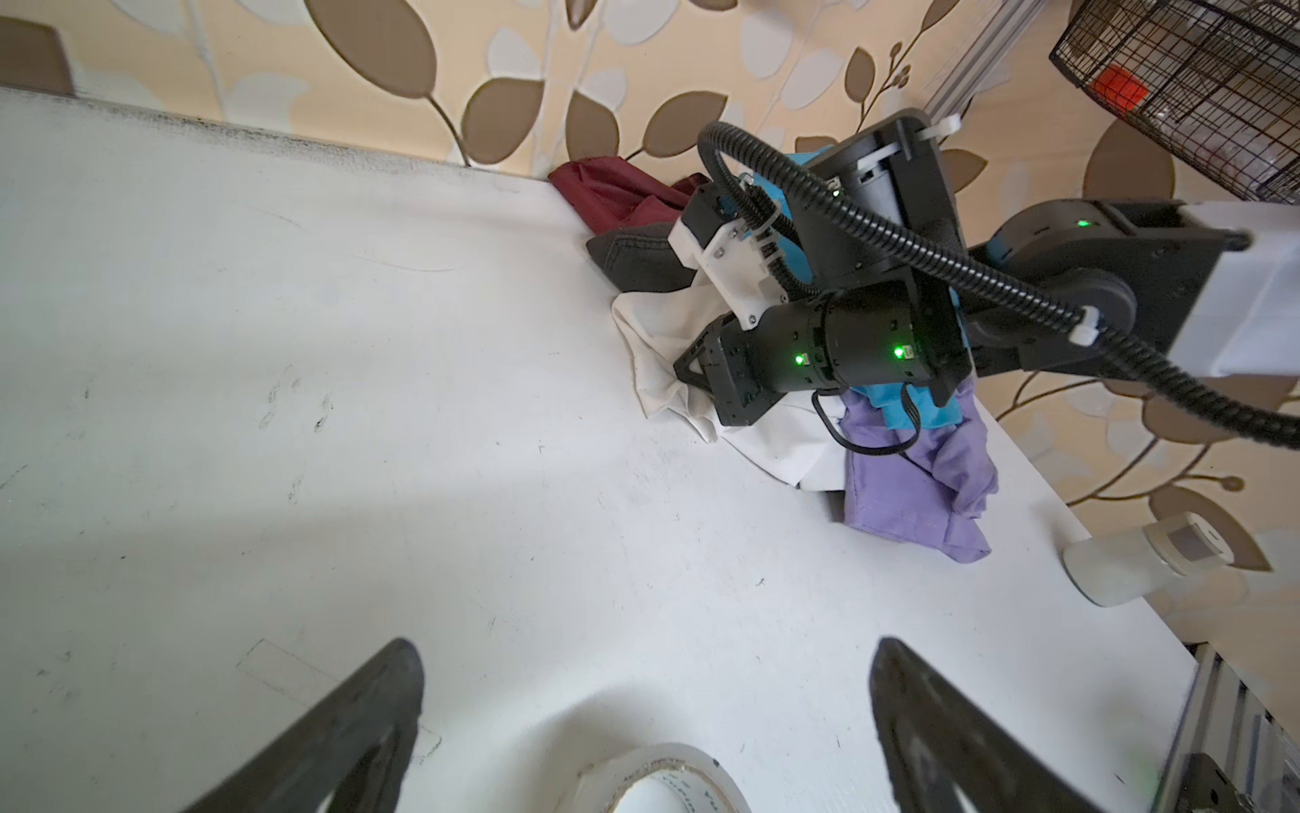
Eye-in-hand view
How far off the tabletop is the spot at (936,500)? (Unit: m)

Approximately 0.046 m

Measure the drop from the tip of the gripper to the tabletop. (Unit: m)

Approximately 0.167 m

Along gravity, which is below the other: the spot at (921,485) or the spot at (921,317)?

The spot at (921,485)

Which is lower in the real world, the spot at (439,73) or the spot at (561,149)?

The spot at (561,149)

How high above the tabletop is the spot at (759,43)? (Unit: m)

Approximately 0.178 m

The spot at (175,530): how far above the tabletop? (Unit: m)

Approximately 0.000 m

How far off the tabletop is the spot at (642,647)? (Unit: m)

Approximately 0.000 m

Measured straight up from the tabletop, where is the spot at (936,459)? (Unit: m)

Approximately 0.066 m

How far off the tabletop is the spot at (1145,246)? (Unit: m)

Approximately 0.251 m

